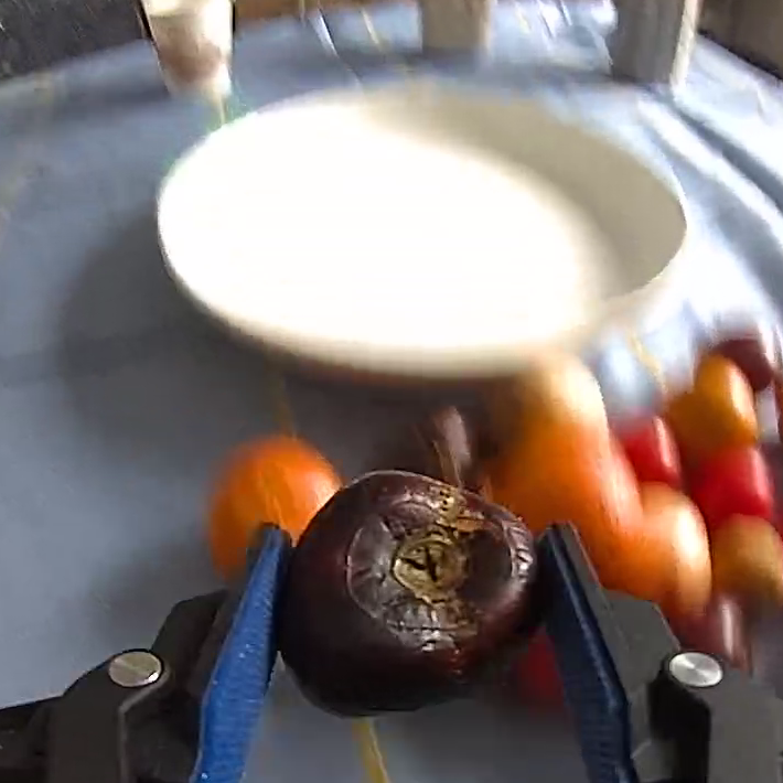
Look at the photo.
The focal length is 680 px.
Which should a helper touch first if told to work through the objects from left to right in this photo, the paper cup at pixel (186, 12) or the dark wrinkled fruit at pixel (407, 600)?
the paper cup
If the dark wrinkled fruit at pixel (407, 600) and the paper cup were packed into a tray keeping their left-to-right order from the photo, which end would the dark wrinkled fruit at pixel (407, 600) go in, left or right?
right
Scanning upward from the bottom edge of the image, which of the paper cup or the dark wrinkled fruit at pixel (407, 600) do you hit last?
the paper cup
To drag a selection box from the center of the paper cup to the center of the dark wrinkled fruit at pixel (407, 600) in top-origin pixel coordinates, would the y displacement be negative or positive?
positive
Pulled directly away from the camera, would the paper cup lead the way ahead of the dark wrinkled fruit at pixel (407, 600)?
yes
